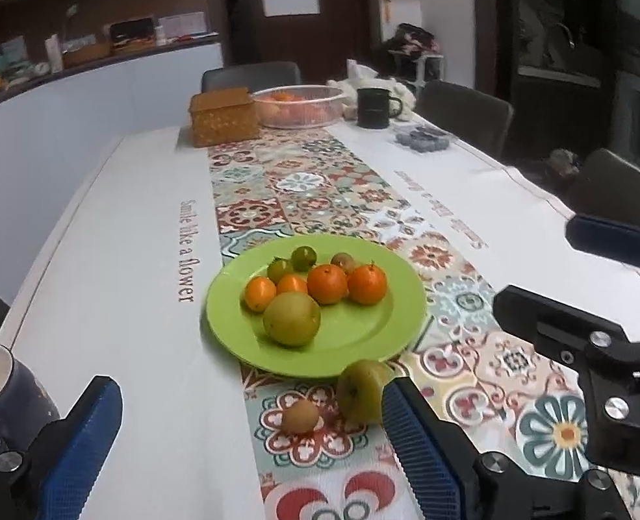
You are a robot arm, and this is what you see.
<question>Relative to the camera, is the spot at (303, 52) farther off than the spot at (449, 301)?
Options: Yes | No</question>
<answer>Yes</answer>
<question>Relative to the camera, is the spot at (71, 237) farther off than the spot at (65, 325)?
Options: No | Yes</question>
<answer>Yes</answer>
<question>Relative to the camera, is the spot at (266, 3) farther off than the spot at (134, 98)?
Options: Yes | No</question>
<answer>Yes</answer>
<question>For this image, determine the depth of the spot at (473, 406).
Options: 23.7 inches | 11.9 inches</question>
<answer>11.9 inches</answer>
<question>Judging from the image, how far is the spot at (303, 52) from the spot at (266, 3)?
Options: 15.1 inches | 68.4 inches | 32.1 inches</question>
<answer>15.1 inches</answer>
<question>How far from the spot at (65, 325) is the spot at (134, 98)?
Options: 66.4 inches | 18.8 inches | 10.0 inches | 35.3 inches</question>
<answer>66.4 inches</answer>
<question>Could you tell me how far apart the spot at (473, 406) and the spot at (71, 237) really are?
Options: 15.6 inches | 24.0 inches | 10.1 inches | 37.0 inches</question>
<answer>24.0 inches</answer>
